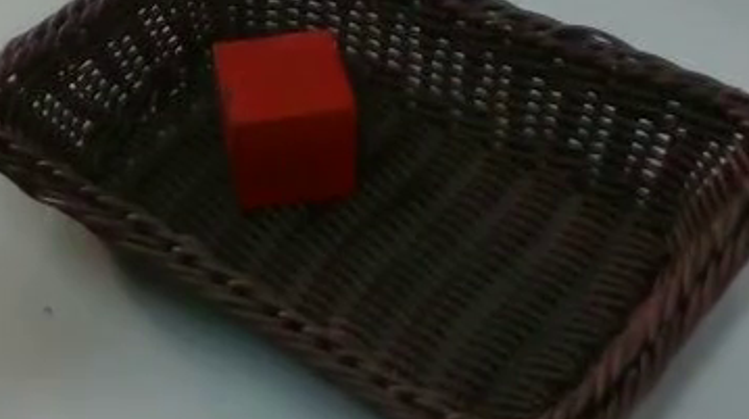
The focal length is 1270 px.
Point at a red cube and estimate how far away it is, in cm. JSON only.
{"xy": [286, 96], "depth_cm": 49.4}
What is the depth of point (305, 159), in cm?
50.7
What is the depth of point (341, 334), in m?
0.428
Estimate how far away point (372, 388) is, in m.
0.411
